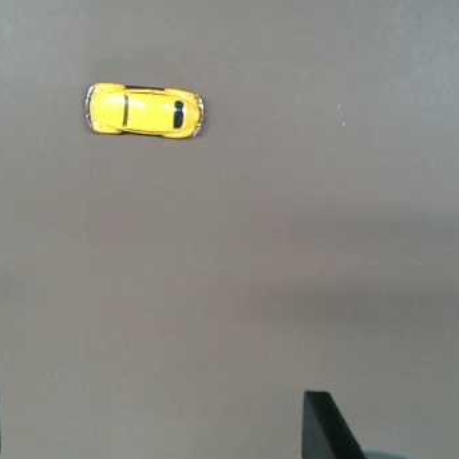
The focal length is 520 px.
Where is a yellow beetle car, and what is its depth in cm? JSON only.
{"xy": [115, 107], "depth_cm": 48.4}
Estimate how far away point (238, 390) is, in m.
0.582
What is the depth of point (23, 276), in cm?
55.4
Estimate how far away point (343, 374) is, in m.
0.577
